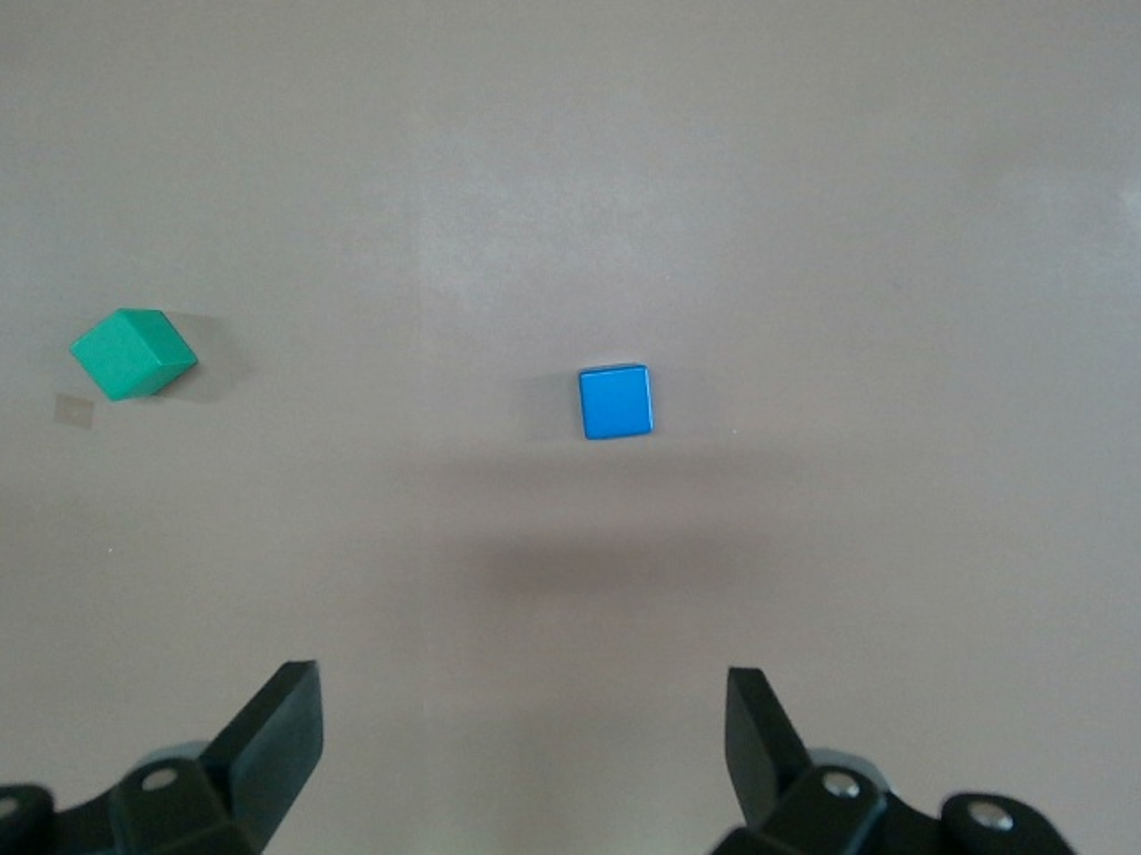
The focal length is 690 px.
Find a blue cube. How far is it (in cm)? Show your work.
Pixel: (615, 390)
Opposite edges: (613, 365), (619, 436)
Span in pixels = √((619 - 613)² + (436 - 365)²) = 71 px
Actual span ≈ 5.2 cm
Depth = focal length × actual span / span in pixels = 690 × 5.2 / 71 = 50.5 cm
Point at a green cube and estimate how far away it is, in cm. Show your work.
Pixel: (132, 355)
Opposite edges: (96, 382), (171, 325)
Span in pixels = √((171 - 96)² + (382 - 325)²) = 94 px
Actual span ≈ 6.6 cm
Depth = focal length × actual span / span in pixels = 690 × 6.6 / 94 = 48.4 cm
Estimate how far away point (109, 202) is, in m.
0.521
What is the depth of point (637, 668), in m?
0.582
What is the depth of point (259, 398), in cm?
54.5
